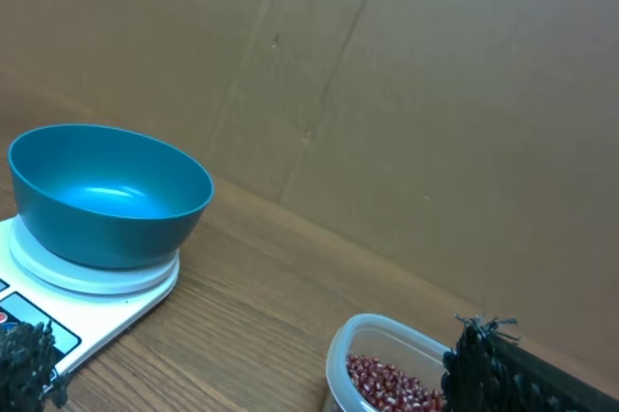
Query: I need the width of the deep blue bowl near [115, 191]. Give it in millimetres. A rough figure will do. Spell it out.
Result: one hundred thirty-four millimetres
